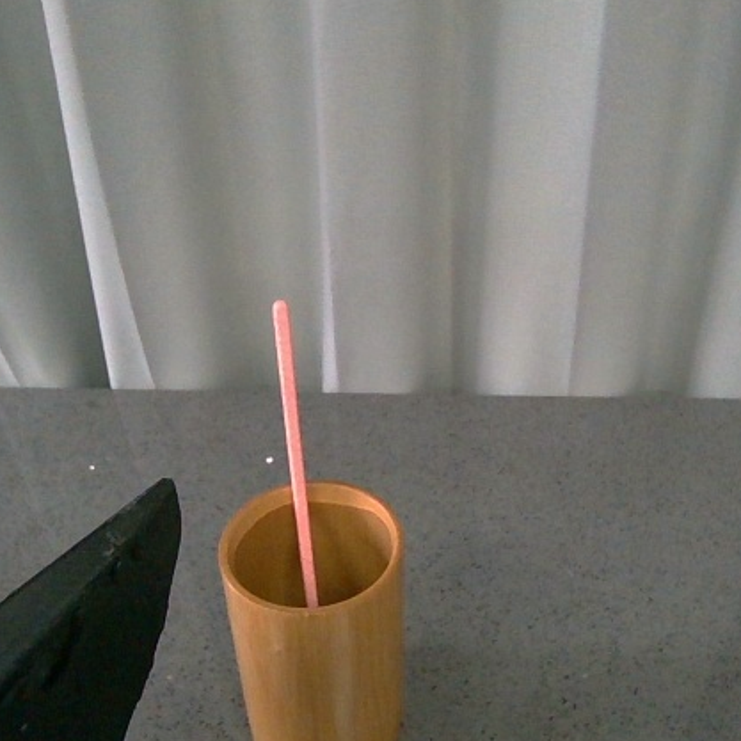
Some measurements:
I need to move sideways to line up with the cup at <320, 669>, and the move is 4 centimetres left.
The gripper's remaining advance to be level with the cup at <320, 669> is 11 centimetres.
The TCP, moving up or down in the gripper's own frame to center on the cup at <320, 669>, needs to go 20 centimetres down.
